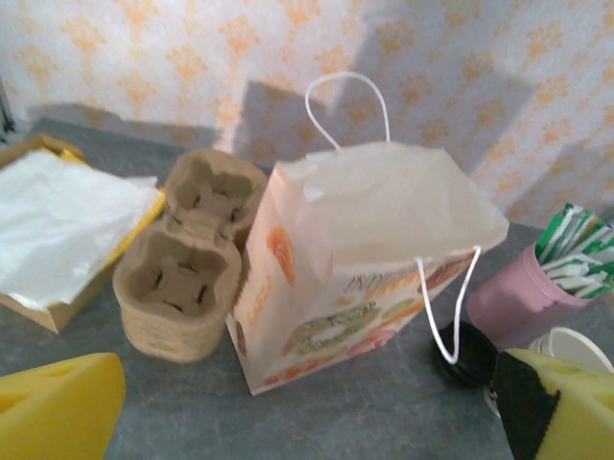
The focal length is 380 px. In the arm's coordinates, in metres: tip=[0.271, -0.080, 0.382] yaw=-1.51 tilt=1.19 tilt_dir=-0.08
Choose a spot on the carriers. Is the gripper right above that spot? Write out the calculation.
Carriers: pixel (187, 259)
Where the gripper would land: below the picture
Gap right in the picture ≈ -0.047 m
Gap up in the picture ≈ 0.202 m
Picture right, in the arm's axes = (cos(yaw), sin(yaw)) = (cos(-1.51), sin(-1.51)) = (0.061, -0.998)
Picture up, in the arm's axes = (-sin(yaw), cos(yaw)) = (0.998, 0.061)
Move = gap right × picture right + gap up × picture up = -0.047 × (0.061, -0.998) + 0.202 × (0.998, 0.061) = (0.199, 0.059) m
New position = tip + move = (0.271, -0.080) + (0.199, 0.059) = (0.470, -0.021) m
Length of the move = √(0.199² + 0.059²) = 0.208 m
Lined up (within 0.02 m)? 0.208 ≥ 0.02, so no
